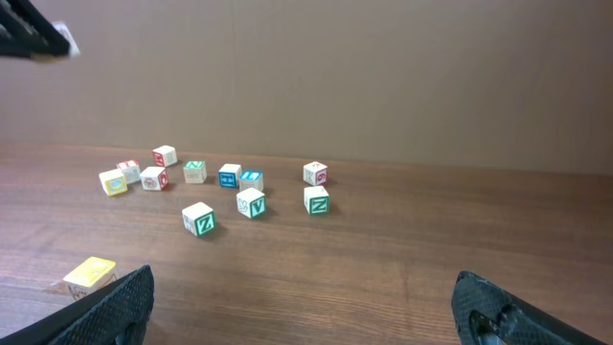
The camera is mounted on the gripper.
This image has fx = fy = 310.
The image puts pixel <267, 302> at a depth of 31.7 cm.
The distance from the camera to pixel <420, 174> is 58.1 cm.
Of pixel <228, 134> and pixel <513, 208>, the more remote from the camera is pixel <228, 134>.
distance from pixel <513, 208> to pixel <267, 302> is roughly 40.5 cm
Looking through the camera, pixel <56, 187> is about 52.9 cm away.
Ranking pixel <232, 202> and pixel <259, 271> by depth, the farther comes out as pixel <232, 202>.
